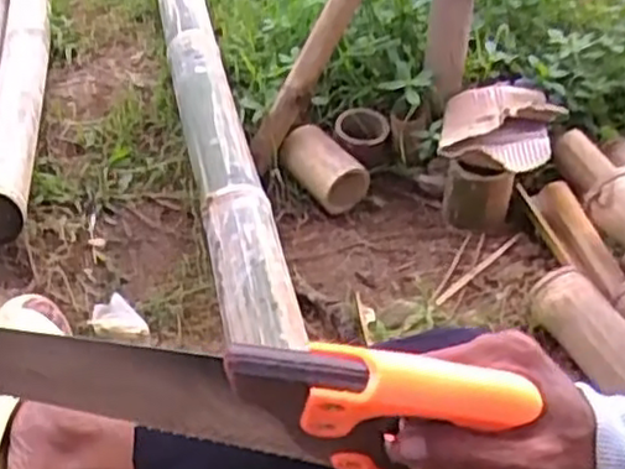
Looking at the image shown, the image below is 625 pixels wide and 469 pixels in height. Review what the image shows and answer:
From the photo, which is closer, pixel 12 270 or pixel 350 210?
pixel 12 270

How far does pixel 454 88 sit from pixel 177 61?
0.404 metres

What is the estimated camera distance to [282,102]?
1158 mm

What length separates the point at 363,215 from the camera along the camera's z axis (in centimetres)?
118.1

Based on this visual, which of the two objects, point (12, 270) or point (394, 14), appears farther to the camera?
point (394, 14)

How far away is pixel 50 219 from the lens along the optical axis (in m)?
1.093

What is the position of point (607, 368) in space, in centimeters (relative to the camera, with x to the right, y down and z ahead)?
(31.3, 14.6, 96.1)

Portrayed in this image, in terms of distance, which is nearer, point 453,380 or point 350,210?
point 453,380

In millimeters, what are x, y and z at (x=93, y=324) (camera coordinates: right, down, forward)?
(-259, 107, 949)

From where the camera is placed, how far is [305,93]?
1.167 metres

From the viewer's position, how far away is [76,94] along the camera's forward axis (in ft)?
4.225

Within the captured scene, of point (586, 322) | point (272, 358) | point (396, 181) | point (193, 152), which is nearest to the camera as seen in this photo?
point (272, 358)

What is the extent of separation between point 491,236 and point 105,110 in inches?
23.53

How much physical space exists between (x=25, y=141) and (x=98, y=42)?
0.368m

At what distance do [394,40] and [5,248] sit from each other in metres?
0.613

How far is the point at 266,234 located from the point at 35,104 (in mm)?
481

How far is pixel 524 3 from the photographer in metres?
1.327

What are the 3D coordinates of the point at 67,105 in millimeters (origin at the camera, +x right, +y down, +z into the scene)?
(-386, -205, 1264)

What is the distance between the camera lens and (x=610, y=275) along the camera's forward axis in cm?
106.6

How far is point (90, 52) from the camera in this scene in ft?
4.531

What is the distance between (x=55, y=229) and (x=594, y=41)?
794 mm

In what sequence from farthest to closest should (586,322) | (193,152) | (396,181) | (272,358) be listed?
1. (396,181)
2. (193,152)
3. (586,322)
4. (272,358)

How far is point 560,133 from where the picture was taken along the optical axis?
1.213 m
